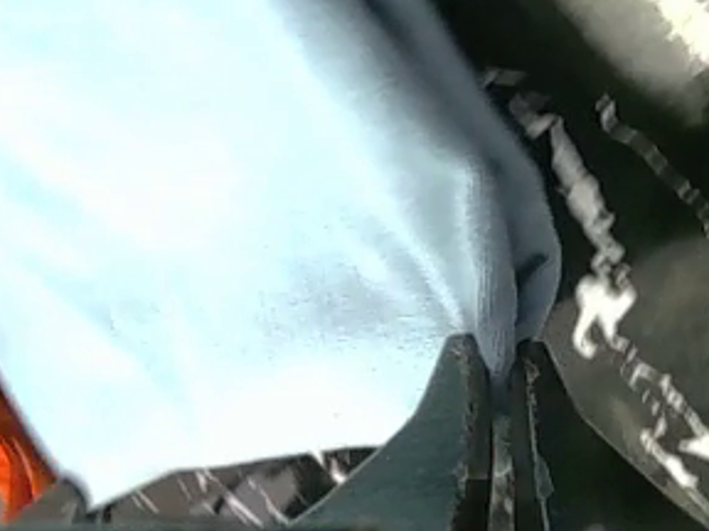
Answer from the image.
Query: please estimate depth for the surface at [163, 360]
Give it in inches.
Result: 10.2 inches or so.
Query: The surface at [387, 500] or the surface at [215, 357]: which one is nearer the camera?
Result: The closer one is the surface at [387, 500].
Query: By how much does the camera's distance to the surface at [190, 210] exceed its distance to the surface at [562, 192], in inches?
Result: 2.3 inches behind.
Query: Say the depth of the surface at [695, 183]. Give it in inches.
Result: About 5.0 inches.
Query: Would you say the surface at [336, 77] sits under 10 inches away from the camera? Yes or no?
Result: yes
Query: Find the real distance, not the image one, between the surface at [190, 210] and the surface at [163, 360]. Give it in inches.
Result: About 2.6 inches apart.
